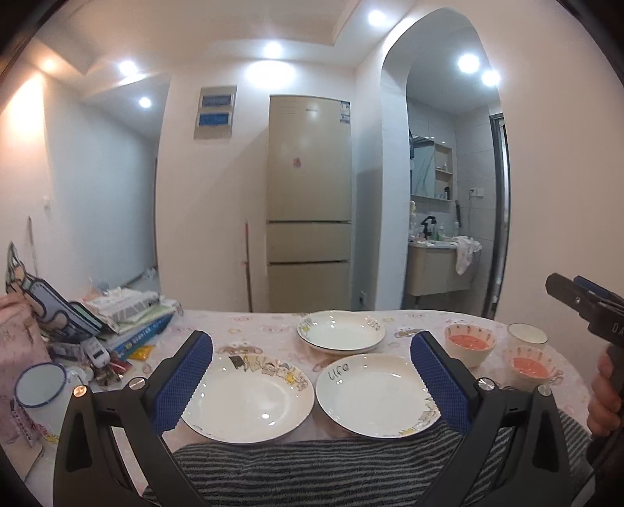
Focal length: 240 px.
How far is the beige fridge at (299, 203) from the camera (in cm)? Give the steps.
Actual size ≈ 51.4 cm
Opposite edges: (266, 203), (351, 203)
Size in the image = 351 - 266 = 85 px
Distance from the camera = focal length · actual size / size in the image = 240 · 51.4 / 85 = 145.1 cm
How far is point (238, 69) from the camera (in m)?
1.51
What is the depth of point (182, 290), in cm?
179.8
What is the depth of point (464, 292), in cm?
216.9
